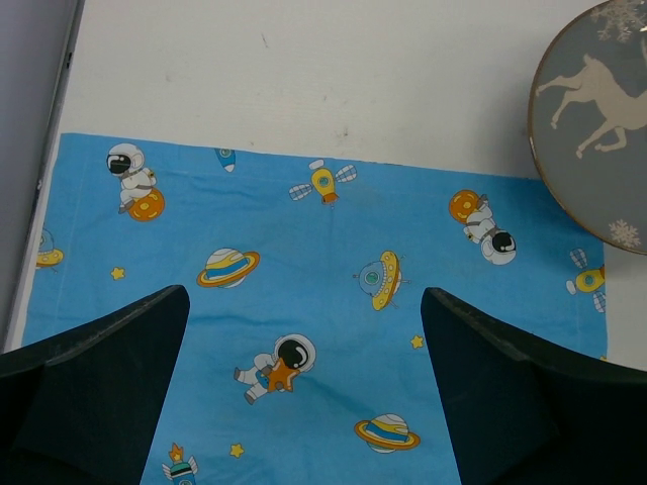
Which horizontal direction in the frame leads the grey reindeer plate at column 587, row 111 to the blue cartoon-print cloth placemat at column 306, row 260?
left
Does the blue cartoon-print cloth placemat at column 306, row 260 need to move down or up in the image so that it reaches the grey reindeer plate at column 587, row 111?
up
